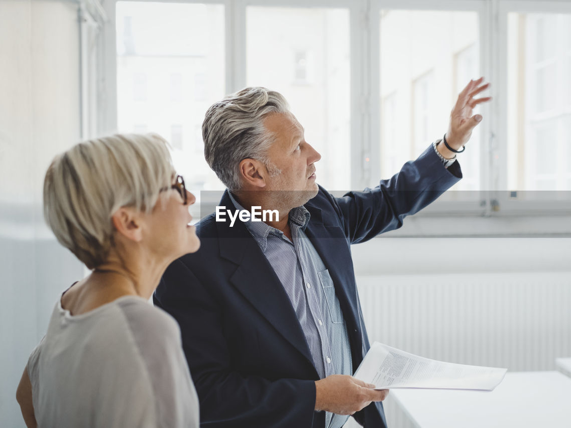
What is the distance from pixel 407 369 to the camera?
112cm

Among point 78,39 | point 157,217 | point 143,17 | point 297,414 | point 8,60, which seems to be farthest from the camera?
point 143,17

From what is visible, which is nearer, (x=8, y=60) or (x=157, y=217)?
(x=157, y=217)

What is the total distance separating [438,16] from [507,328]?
1.92 meters

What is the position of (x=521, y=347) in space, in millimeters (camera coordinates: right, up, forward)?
(1306, -743, 2561)

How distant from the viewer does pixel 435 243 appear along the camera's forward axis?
268cm

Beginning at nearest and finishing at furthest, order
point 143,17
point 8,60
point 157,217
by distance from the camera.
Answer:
1. point 157,217
2. point 8,60
3. point 143,17

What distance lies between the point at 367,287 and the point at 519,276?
854mm

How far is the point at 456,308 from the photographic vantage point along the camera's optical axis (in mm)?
2506

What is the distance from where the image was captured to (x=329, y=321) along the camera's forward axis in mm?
1256

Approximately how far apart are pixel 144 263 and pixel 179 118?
7.05 ft

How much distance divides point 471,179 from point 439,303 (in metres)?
0.92

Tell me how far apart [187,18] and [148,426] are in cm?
257

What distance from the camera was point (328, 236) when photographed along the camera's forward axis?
4.43 ft

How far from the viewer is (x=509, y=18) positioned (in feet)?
9.62

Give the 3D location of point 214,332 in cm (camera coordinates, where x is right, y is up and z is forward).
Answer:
(-17, -28, 111)

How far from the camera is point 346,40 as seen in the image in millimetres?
2933

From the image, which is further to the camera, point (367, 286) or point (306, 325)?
point (367, 286)

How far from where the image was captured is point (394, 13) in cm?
286

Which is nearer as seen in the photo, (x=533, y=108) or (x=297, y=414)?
(x=297, y=414)

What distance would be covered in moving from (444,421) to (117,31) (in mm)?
2495

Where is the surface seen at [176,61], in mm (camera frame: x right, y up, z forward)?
(-628, 876, 2700)

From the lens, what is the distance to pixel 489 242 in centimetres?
272
